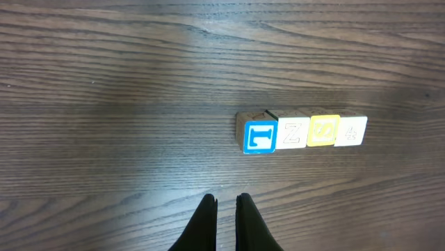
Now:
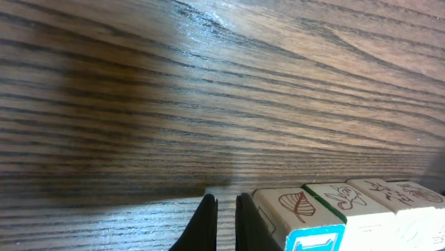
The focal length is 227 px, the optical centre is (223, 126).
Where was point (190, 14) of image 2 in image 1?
[192, 29]
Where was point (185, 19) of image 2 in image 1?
[190, 32]
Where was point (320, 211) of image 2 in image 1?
[267, 117]
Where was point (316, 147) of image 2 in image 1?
[269, 88]
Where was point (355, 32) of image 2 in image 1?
[282, 22]
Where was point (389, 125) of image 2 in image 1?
[319, 72]
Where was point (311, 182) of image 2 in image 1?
[271, 108]
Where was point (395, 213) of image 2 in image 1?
[310, 117]
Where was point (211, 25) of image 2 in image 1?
[202, 32]
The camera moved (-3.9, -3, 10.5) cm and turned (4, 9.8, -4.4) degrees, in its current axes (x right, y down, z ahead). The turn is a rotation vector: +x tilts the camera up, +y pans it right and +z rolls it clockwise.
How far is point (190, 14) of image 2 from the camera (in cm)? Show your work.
Same point in image 1: (192, 29)
Lens distortion: small
Corrected for the turn = (192, 29) rotated by (-4, -9.8, 4.4) degrees = (160, 41)
Disparity in x = 160 - 190 = -30 px
Pixels from centre = 160 - 223 = -63 px
Depth = (focal length · move right - pixels from centre · move ahead) / disparity = (227 · (-3.9) - (-63) · 10.5) / (-30) = (-885.3 - (-661.5)) / (-30) = -223.8 / (-30) = 7.5 cm
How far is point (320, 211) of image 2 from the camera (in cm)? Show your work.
Same point in image 1: (267, 117)
Lens distortion: small
Corrected for the turn = (267, 117) rotated by (-4, -9.8, 4.4) degrees = (228, 135)
Disparity in x = 228 - 320 = -92 px
Pixels from centre = 228 - 223 = 5 px
Depth = (focal length · move right - pixels from centre · move ahead) / disparity = (227 · (-3.9) - 5 · 10.5) / (-92) = (-885.3 - 52.5) / (-92) = -937.8 / (-92) = 10.2 cm
